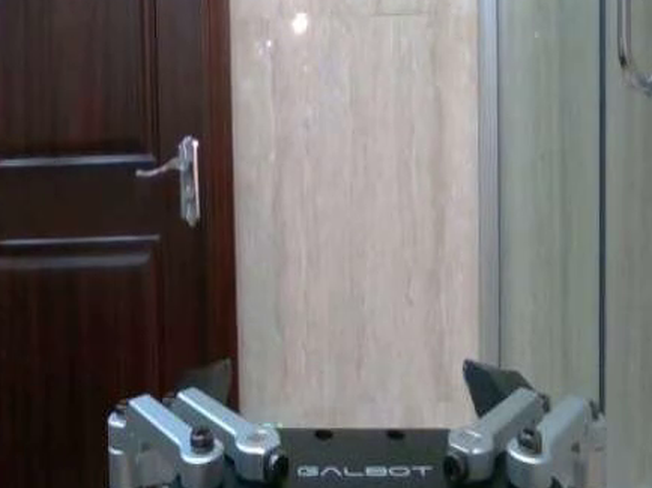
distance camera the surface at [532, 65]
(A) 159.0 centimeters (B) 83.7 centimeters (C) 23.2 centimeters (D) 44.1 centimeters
(B)
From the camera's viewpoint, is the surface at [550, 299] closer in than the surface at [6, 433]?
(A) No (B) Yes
(B)
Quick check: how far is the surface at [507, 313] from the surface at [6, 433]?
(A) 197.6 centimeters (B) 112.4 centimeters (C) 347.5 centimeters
(B)
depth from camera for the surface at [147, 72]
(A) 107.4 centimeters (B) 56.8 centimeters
(A)
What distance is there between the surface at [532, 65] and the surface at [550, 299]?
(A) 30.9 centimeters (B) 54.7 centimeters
(A)
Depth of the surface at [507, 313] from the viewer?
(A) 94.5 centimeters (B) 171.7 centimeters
(A)
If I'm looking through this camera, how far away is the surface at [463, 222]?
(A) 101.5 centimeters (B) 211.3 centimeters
(A)
